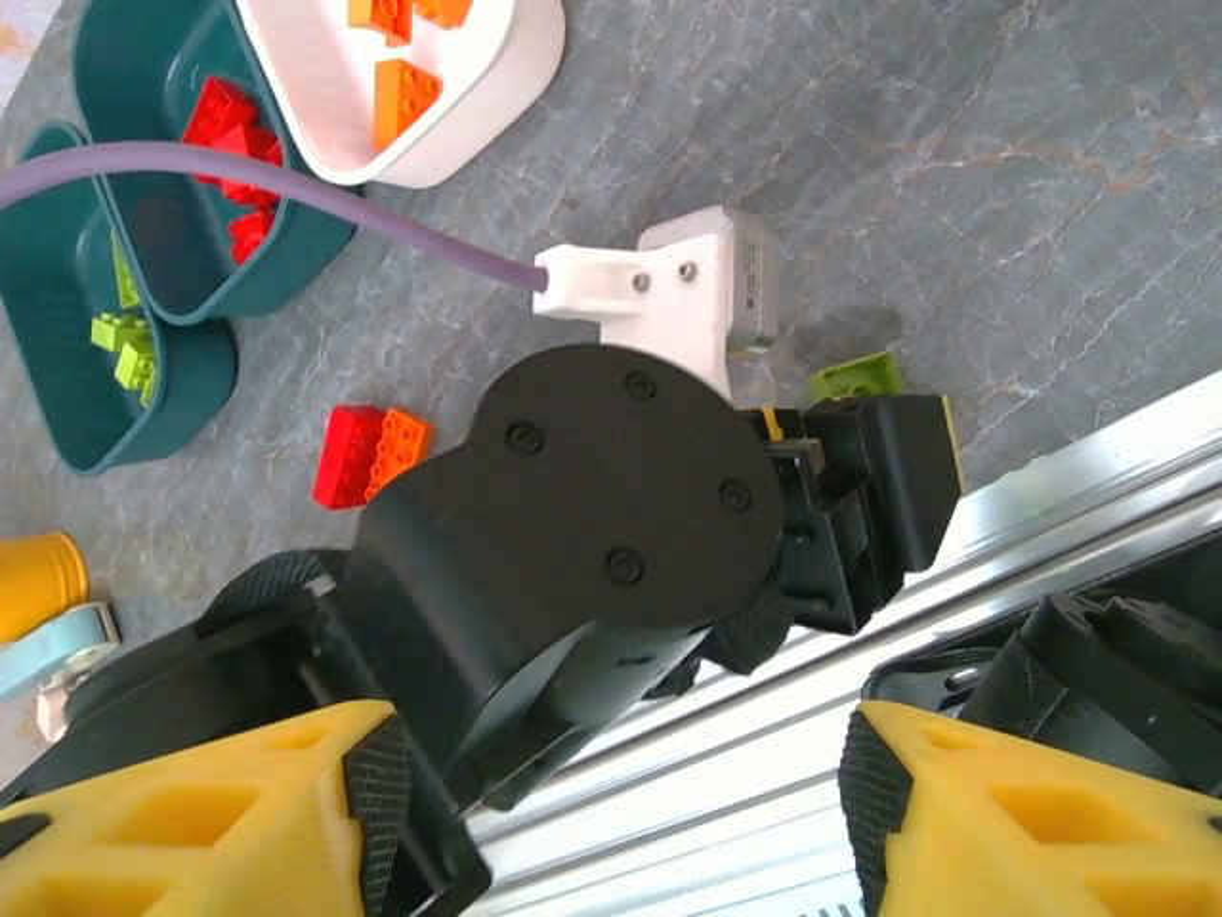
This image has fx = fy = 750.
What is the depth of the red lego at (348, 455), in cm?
47.3
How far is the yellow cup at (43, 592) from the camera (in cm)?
66.5
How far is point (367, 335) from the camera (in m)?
0.48
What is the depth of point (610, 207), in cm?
39.0
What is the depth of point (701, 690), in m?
0.38
